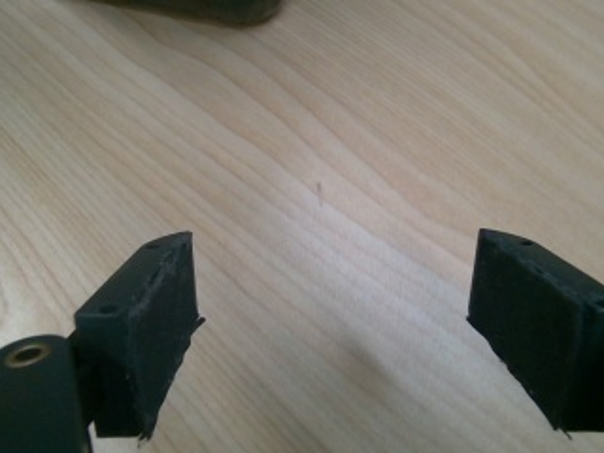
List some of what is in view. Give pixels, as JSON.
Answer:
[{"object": "box", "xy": [191, 8]}]

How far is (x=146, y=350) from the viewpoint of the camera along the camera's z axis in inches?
2.72

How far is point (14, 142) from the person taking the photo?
0.145 m

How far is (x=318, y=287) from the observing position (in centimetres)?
13.9

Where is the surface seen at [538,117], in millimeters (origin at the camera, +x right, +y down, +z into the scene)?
(109, -50, 189)

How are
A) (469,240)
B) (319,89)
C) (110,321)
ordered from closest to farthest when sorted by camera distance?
(110,321)
(469,240)
(319,89)

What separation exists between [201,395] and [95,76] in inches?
5.08

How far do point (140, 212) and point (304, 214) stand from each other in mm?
57

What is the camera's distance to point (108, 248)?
0.134 m

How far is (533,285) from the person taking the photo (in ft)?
0.254

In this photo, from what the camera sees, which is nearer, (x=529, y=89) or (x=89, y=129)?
(x=89, y=129)

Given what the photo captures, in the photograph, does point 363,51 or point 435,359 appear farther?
point 363,51

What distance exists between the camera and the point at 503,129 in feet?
0.599

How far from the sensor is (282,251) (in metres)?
0.143

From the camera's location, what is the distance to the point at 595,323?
2.57 inches

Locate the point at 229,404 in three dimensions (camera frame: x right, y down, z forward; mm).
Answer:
(-21, 53, 121)

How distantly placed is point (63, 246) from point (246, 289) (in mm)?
61

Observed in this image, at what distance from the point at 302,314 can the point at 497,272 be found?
0.065m
